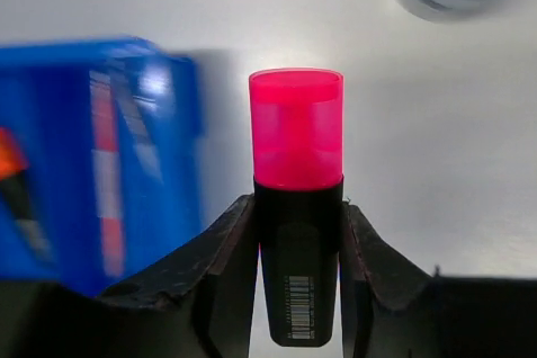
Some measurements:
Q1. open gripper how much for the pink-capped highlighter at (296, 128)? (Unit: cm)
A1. 2.6 cm

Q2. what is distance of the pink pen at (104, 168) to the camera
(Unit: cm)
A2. 31.2 cm

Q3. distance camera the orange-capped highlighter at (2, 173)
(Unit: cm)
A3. 28.5 cm

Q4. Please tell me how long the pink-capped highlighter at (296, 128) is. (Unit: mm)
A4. 91 mm

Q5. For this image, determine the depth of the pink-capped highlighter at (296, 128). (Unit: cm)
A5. 11.9 cm

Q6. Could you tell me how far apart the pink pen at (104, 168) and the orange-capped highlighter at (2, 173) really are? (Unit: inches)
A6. 2.4 in

